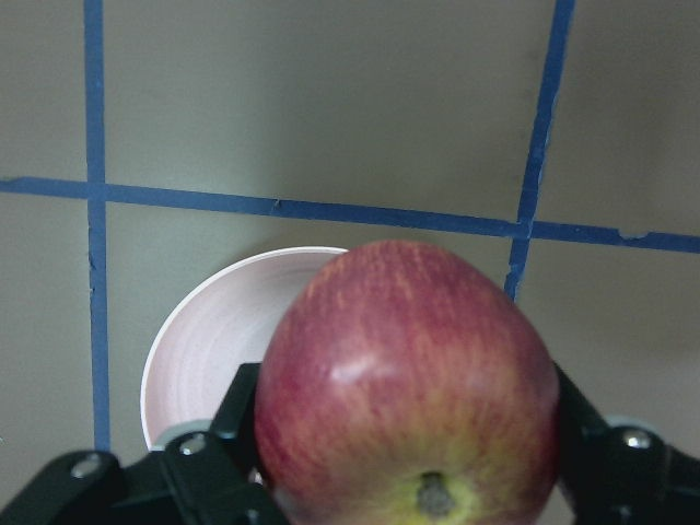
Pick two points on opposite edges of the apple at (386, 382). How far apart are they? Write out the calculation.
Physical span ≈ 7.0 cm
Edge pixels: (258, 382), (557, 382)
Apparent span = 557 - 258 = 299 px
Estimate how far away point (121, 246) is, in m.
0.291
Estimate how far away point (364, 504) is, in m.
0.102
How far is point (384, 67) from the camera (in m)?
0.267
